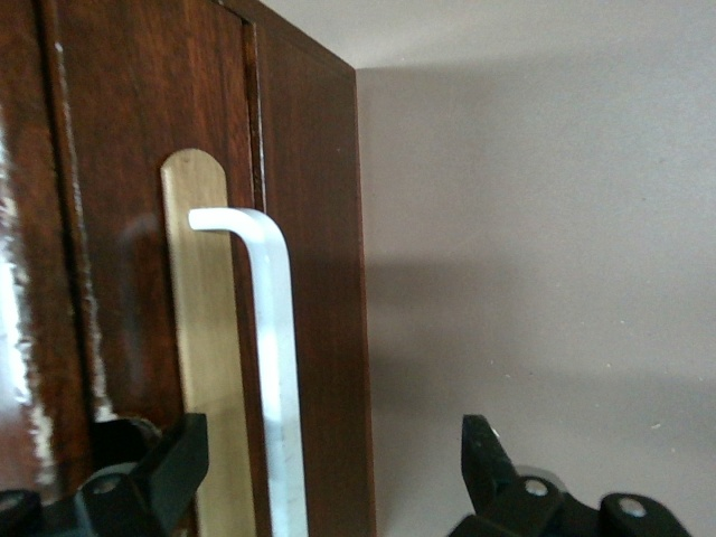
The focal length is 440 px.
the closed drawer at (134, 224) offset from gripper (L/R) = 0.058 meters left
